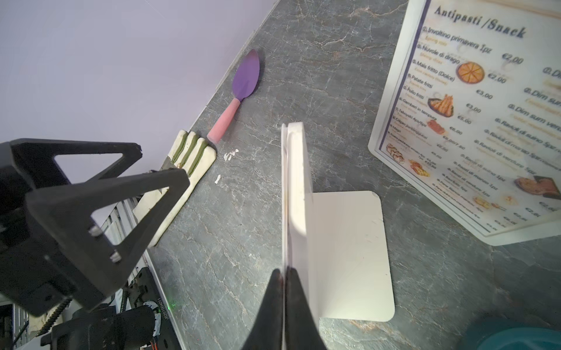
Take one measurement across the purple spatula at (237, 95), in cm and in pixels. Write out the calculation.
Actual span ~ 20.3 cm
Opposite edges: (216, 143), (257, 54)
Apparent span = sqrt((257 - 216)**2 + (143 - 54)**2) = 98 px
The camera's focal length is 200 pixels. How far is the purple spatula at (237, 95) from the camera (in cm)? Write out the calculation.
Depth = focal length * actual span / apparent span = 200 * 20.3 / 98 = 41.4 cm
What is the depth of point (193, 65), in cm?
45.6
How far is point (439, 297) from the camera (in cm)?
22.2
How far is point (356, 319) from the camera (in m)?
0.248
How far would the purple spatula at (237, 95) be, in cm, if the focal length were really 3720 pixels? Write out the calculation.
Depth = focal length * actual span / apparent span = 3720 * 20.3 / 98 = 770.6 cm
